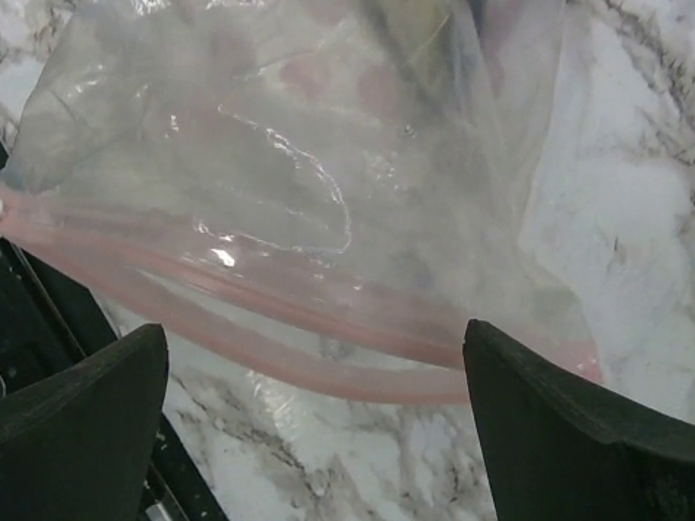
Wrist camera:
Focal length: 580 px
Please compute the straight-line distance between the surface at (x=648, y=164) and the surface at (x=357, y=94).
The surface at (x=648, y=164) and the surface at (x=357, y=94) sit about 15.9 cm from each other.

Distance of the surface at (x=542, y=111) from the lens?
The distance from the camera to the surface at (x=542, y=111) is 30.2 cm.

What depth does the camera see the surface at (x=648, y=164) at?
The camera depth at the surface at (x=648, y=164) is 30.6 cm.

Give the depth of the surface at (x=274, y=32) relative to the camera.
In camera coordinates, the surface at (x=274, y=32) has a depth of 29.4 cm.

